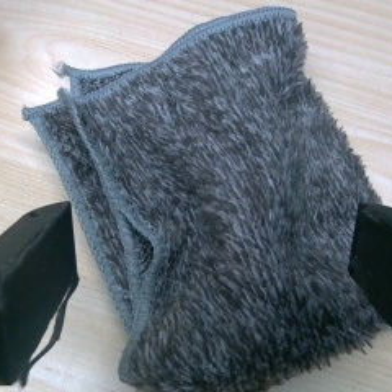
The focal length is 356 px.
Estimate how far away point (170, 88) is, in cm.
15.5
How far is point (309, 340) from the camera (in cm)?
11.7
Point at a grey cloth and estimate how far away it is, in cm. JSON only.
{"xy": [221, 188], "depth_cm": 13.0}
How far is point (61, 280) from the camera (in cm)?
8.8
